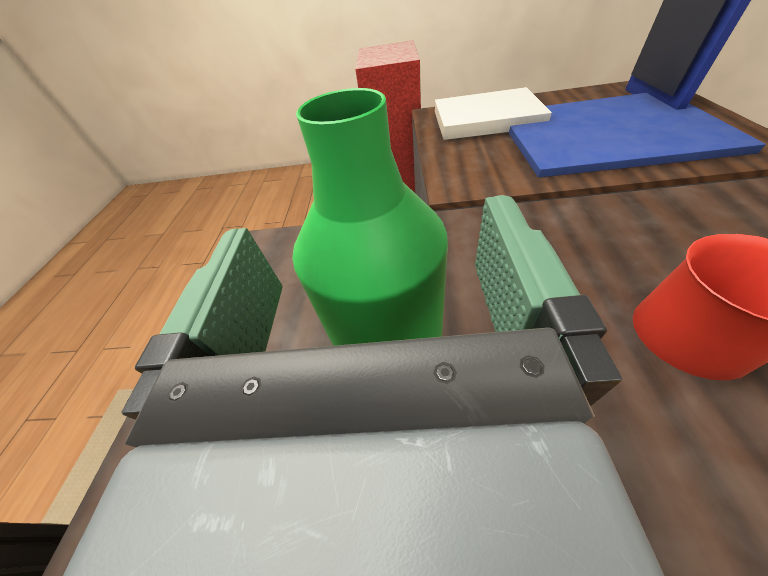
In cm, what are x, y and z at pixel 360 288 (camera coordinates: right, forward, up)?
(-1.1, 13.9, 0.0)

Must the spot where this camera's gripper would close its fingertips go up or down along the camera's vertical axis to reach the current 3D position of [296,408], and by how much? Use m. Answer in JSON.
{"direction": "down", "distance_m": 0.043}

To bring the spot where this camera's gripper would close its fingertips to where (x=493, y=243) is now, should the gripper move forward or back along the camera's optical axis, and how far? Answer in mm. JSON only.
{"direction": "back", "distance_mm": 23}

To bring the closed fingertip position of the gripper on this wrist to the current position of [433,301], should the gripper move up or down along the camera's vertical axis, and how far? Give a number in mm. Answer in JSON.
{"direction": "down", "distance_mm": 26}

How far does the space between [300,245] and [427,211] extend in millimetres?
70

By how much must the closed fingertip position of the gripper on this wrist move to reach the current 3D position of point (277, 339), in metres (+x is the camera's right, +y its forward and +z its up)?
(-0.112, 0.195, -0.075)

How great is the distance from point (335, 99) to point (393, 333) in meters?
0.118

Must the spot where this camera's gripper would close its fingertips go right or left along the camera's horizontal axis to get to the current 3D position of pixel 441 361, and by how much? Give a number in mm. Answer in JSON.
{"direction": "right", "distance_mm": 19}

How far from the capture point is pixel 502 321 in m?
0.105

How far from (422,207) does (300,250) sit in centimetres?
6.8

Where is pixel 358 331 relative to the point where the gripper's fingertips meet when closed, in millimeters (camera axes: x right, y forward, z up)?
(-8, 33, -42)

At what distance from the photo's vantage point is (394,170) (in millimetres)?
131

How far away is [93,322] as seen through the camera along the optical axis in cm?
140.6

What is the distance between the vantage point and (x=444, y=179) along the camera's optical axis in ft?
2.456

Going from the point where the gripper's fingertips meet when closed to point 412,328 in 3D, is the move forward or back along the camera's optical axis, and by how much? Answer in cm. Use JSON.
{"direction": "forward", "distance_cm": 3.9}

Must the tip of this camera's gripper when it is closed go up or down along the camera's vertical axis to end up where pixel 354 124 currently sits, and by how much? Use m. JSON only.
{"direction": "up", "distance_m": 0.041}

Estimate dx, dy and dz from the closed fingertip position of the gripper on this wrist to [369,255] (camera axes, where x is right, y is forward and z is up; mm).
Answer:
(0, 5, -3)

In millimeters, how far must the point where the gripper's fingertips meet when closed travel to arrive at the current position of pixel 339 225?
18

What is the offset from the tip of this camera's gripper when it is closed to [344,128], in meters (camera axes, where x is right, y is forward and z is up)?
(-0.008, -0.024, 0.040)

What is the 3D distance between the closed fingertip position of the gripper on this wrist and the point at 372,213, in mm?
15
